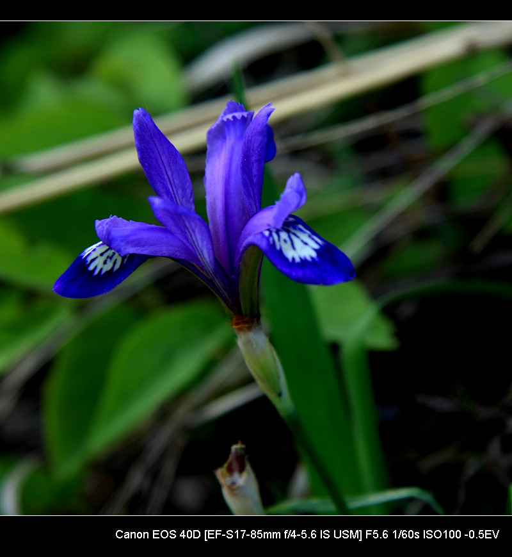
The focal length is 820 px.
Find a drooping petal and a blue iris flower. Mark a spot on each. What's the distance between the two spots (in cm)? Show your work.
Drooping petal: at (294, 241), depth ≈ 12.9 cm
Blue iris flower: at (224, 218), depth ≈ 14.4 cm
Offset across the image ≈ 1.2 cm
Depth offset = 14.4 − 12.9 = 1.5 cm
Straight-line distance = √(offset across the image² + depth offset²) = √(1.2² + 1.5²) = 1.9 cm
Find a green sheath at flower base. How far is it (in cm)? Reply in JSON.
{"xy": [263, 361], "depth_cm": 14.2}
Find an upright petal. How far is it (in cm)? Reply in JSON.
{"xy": [235, 174], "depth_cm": 14.3}
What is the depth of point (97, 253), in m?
0.141
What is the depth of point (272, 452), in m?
0.225
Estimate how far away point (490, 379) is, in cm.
21.2
